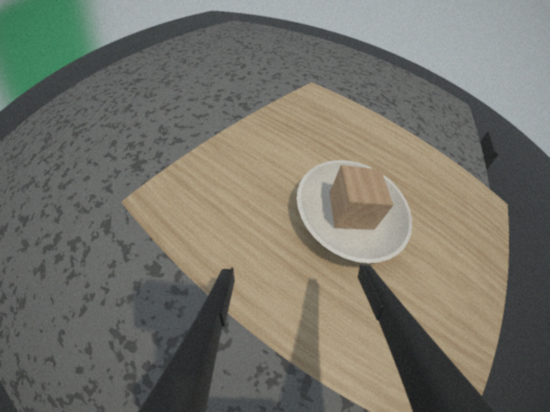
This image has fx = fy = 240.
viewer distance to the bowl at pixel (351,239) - 18.3 cm.
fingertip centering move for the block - Right: 4.7 cm; up: 1.9 cm.
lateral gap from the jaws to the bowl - Right: 4.9 cm.
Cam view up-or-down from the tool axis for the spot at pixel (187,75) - Up.
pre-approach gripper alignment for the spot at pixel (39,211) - Left: 25.3 cm; up: 0.6 cm.
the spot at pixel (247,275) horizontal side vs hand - Left.
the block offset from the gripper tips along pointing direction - 5.6 cm.
